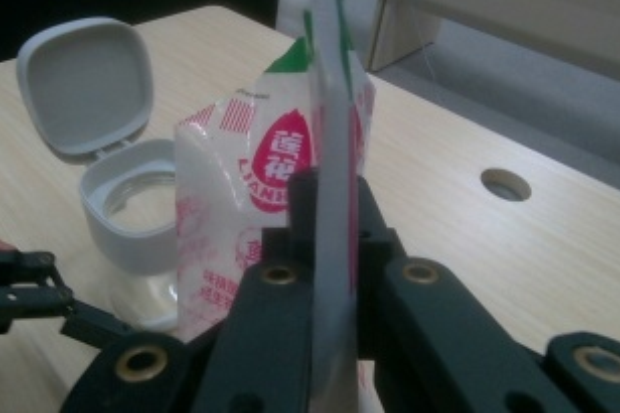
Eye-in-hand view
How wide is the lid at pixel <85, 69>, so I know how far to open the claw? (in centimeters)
That'd be about 7.4 cm.
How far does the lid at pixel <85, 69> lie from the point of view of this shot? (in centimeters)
24.5 cm.
